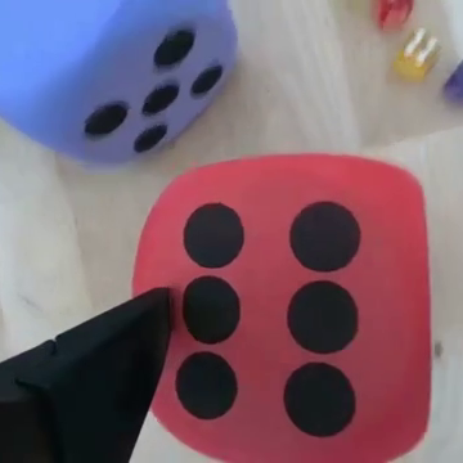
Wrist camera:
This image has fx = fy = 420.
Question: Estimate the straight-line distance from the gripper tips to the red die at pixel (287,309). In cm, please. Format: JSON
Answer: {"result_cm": 1.1}

